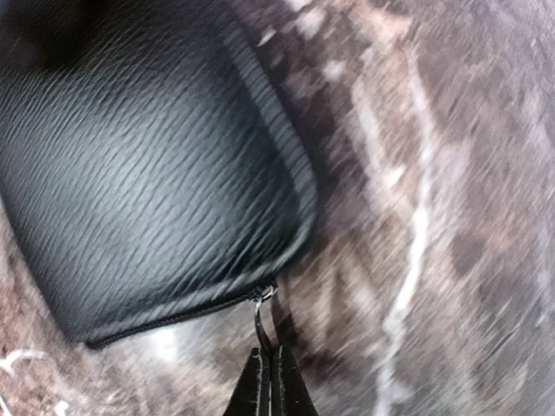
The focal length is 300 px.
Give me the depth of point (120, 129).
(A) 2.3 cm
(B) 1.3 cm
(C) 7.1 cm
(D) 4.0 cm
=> (C)
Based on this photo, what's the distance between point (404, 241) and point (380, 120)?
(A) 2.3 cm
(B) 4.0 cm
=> (B)
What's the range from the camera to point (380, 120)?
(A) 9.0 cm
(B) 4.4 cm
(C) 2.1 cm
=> (A)
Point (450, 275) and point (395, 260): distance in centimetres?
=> 2.3 cm
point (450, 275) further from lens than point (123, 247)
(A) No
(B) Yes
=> (B)
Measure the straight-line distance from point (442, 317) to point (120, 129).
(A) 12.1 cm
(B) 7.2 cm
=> (A)
